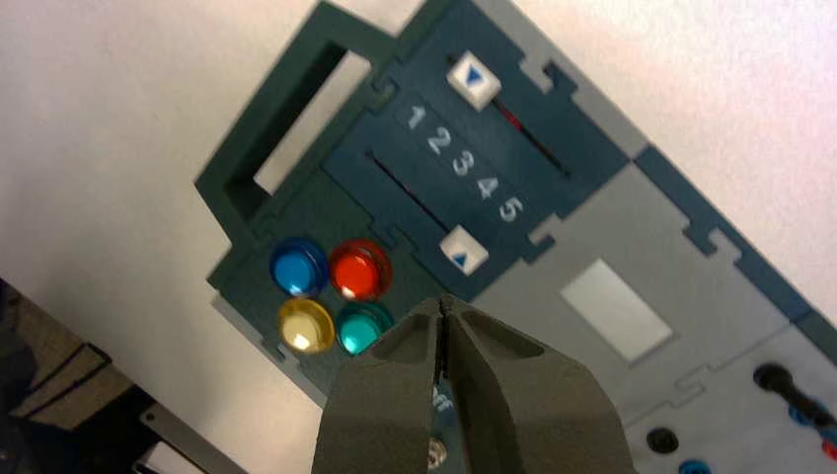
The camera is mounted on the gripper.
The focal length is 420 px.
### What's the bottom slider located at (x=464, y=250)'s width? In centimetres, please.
Roughly 2.0 centimetres.

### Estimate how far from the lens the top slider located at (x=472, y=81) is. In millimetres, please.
Roughly 165 millimetres.

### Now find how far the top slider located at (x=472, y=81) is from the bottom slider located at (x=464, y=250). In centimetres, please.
Roughly 7.1 centimetres.

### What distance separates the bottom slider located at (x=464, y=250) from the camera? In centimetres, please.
Roughly 18.7 centimetres.

